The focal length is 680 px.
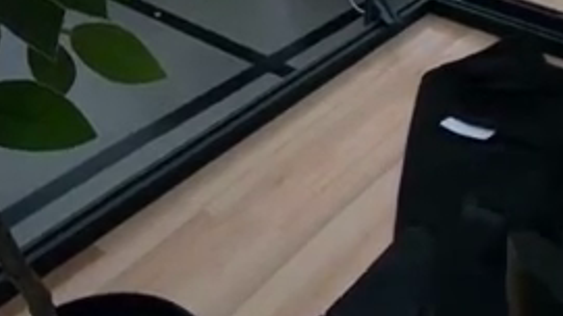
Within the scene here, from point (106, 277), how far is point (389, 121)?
0.290 meters

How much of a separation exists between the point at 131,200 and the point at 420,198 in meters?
0.234

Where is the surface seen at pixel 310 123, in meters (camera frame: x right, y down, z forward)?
(0.030, -0.033, 0.656)

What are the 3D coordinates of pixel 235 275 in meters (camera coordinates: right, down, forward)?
(-0.031, 0.087, 0.514)

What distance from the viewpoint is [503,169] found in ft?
1.897

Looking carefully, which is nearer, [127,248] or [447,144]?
[127,248]

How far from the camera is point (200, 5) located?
9.144 feet

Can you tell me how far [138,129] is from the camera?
6.976 ft

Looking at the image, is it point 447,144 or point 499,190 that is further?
point 447,144

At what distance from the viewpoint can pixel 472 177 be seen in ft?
1.885

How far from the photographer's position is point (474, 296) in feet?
1.555

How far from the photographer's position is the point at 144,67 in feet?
0.812

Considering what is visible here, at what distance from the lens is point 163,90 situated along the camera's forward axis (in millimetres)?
2284

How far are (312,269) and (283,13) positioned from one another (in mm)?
2314

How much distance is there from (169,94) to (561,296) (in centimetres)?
223.0

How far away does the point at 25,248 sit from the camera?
0.532 m

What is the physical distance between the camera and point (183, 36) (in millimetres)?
2559

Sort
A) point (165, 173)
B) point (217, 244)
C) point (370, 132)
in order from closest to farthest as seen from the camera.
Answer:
point (217, 244), point (165, 173), point (370, 132)

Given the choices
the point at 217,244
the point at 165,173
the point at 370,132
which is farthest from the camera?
the point at 370,132

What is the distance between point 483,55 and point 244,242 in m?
0.333

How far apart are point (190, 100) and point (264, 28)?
0.560m

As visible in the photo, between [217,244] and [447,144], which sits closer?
[217,244]

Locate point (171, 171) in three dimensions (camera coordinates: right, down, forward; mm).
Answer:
(-89, 11, 595)
